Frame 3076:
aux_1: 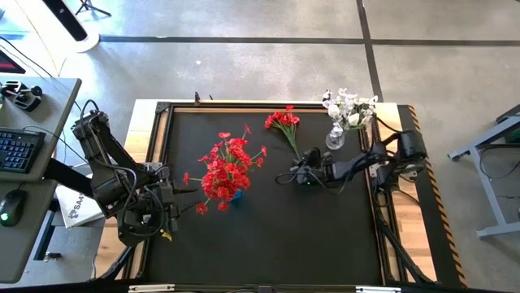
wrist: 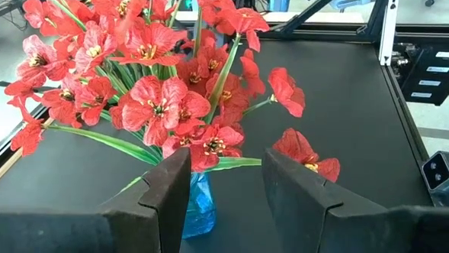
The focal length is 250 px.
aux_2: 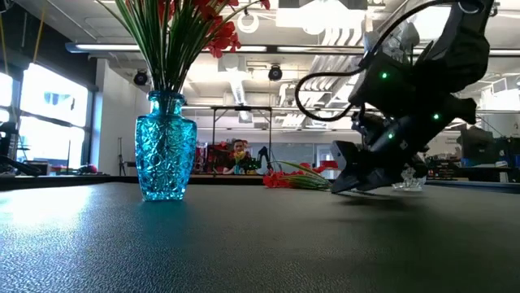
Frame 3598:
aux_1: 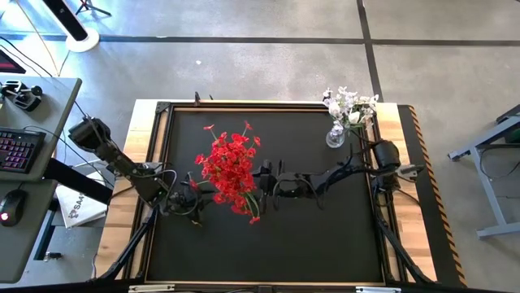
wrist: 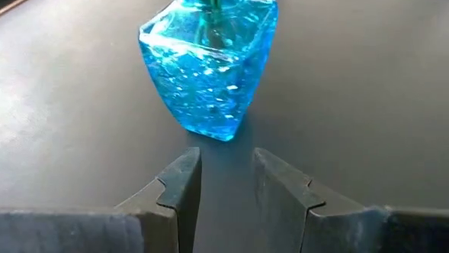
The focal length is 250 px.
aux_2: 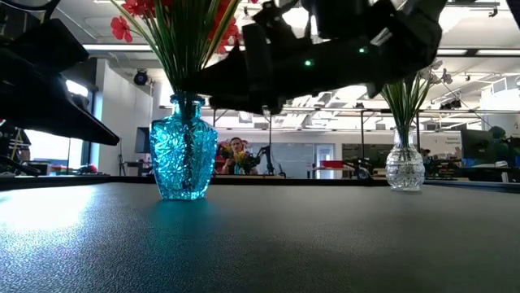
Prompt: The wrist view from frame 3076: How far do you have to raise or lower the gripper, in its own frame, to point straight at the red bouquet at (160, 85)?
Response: up 2.9 cm

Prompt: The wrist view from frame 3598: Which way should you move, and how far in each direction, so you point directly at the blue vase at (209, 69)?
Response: left 0.9 cm / up 3.4 cm

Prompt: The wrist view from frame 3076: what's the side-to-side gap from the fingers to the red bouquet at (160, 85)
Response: left 3.3 cm

